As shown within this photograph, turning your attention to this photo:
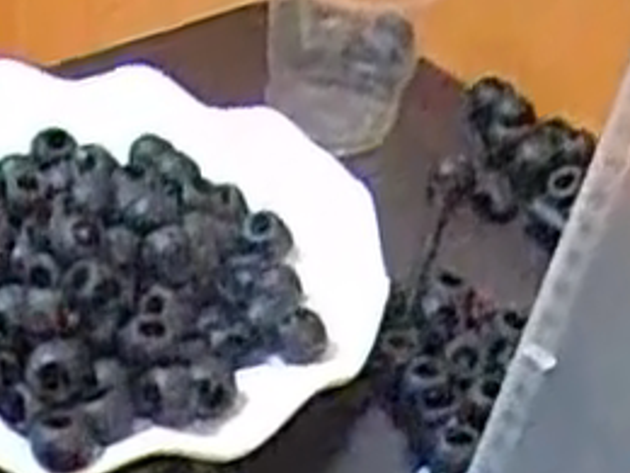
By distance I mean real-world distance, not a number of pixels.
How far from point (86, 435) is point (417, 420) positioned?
0.093m

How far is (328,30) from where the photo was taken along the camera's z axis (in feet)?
1.820

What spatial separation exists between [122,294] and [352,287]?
0.075m

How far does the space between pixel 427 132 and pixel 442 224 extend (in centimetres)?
4.6

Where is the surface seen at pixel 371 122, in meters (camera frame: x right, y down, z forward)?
(0.020, -0.041, 0.582)

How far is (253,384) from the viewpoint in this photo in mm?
428

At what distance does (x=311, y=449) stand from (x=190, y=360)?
39 mm

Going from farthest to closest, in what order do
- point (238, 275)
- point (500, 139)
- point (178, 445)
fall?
point (500, 139) → point (238, 275) → point (178, 445)

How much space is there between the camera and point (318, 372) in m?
0.439

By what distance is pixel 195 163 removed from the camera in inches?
19.79

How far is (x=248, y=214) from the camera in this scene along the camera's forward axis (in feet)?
1.610

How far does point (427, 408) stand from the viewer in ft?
1.461

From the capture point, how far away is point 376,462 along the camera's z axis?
430 mm

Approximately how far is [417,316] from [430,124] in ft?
0.398

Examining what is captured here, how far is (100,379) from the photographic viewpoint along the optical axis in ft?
1.342

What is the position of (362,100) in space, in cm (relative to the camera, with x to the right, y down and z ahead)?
(1.7, -4.9, 59.2)

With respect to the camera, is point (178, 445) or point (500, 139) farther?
point (500, 139)

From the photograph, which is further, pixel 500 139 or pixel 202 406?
pixel 500 139

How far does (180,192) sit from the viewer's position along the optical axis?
48.1cm

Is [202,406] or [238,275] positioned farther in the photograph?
[238,275]

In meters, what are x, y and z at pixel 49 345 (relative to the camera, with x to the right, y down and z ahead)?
(-0.067, 0.028, 0.408)

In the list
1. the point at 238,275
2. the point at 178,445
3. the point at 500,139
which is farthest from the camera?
the point at 500,139

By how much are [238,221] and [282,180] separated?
1.03 inches
